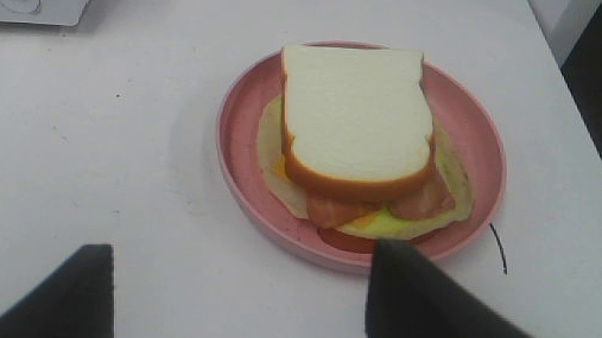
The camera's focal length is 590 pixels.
Question: Is the robot's tool lined up with the round pink plate at <246, 123>, allowing 1 in of error? Answer in JSON.
Answer: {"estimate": false}

Question: Would a 7 in advance of the TCP along its approach vector fall short of the round pink plate at <246, 123>? Answer in JSON.
Answer: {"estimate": true}

